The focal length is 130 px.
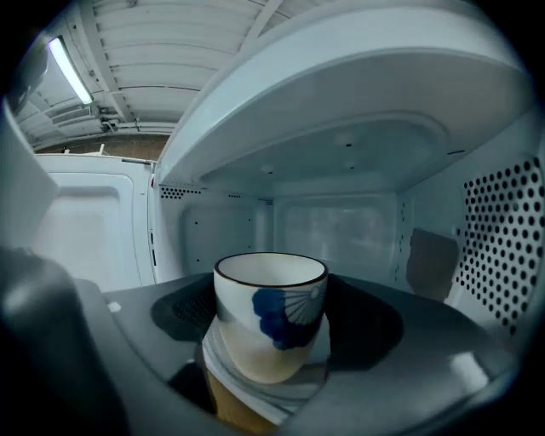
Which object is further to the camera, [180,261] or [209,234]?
[209,234]

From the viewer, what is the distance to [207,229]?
0.210 m

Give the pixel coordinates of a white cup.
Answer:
[271,319]

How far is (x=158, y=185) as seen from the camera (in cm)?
13.9

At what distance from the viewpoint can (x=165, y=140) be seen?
1884 mm

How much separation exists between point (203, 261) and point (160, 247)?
0.075 m

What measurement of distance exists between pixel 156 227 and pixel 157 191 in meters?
0.050

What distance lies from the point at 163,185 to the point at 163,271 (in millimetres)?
123

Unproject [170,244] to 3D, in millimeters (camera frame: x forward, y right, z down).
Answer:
(154, -147, 42)

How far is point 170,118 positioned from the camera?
70.24 inches

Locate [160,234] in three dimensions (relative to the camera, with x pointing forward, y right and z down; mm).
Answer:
(144, -156, 27)

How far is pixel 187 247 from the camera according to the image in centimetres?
17.6

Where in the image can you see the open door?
(81,226)

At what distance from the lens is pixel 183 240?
17.1 cm

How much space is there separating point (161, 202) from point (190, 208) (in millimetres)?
45

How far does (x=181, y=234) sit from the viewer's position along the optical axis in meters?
0.169

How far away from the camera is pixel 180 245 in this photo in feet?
0.546
